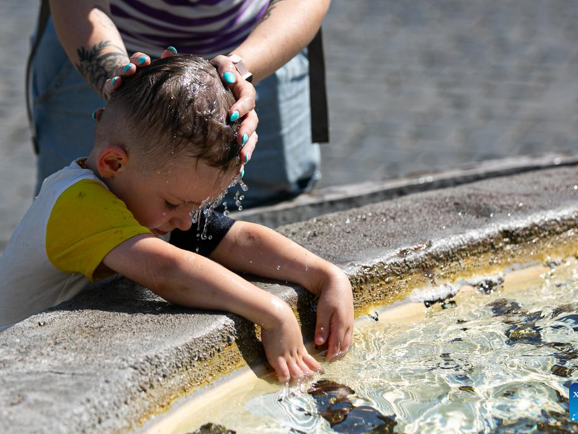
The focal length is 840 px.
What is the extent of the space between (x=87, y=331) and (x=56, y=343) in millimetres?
87

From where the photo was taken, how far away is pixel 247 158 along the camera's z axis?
7.06 ft

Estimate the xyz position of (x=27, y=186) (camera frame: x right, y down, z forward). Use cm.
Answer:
(-167, -19, 539)

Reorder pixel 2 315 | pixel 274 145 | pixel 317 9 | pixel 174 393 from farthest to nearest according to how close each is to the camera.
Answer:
1. pixel 274 145
2. pixel 317 9
3. pixel 2 315
4. pixel 174 393

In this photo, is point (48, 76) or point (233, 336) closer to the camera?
point (233, 336)

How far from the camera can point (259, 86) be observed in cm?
322

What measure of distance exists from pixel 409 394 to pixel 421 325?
44 centimetres

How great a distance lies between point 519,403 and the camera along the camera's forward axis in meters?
1.92

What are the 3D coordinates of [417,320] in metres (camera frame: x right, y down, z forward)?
(0.37, 0.30, 2.43)

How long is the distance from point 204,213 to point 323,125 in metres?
1.10

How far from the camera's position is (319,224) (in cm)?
276

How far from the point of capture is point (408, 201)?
297 centimetres

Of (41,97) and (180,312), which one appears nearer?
(180,312)

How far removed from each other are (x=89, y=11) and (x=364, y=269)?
3.71 ft

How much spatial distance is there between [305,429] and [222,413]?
19cm

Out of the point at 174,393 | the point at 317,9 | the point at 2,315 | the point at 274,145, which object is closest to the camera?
the point at 174,393

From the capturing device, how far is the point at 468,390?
6.47ft

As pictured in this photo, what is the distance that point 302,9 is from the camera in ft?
8.73

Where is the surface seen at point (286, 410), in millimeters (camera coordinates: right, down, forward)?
(-5, 436, 1903)

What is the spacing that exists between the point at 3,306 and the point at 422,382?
3.73ft

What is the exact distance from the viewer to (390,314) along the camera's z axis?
245cm

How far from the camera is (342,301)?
86.4 inches

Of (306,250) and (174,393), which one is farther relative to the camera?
(306,250)
